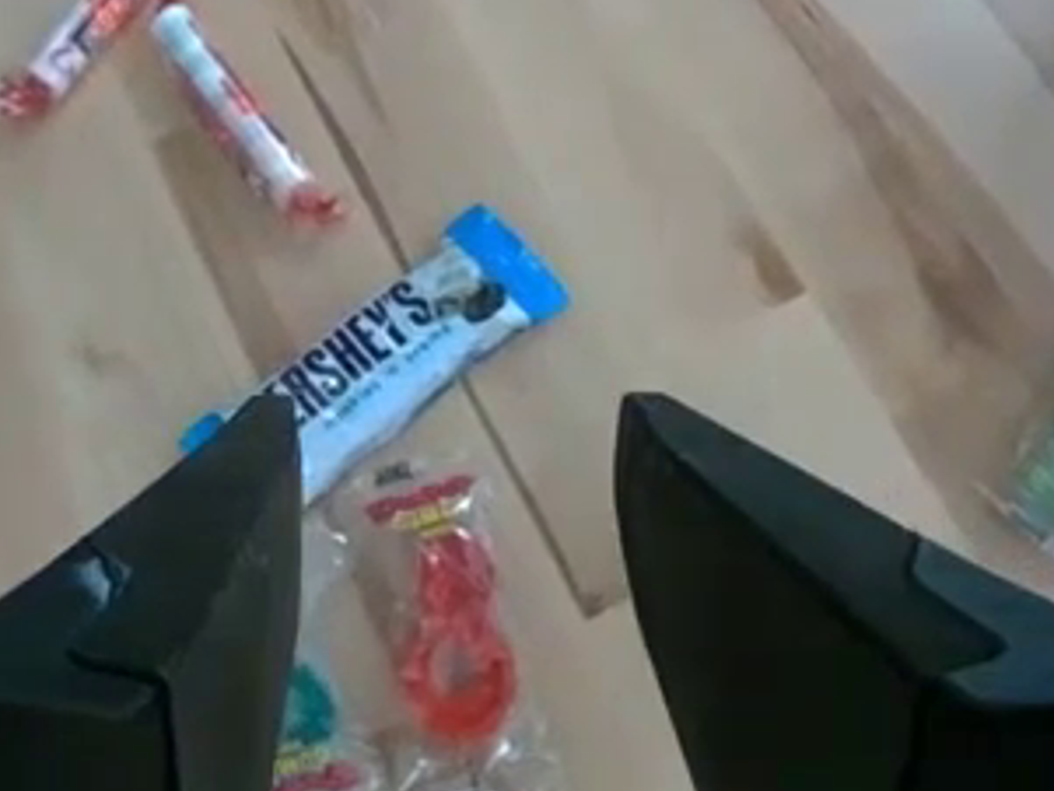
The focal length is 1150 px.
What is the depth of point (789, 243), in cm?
28.6
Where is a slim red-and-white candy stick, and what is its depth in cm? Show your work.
Pixel: (232, 117)
Edges: (156, 17), (319, 223)
Size in pixels = sqrt((319 - 156)^2 + (223 - 17)^2) = 263 px
Physical size ≈ 7.0 cm
Depth = focal length * physical size / size in pixels = 1150 * 7.0 / 263 = 30.6 cm
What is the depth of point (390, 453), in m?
0.271
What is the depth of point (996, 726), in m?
0.055
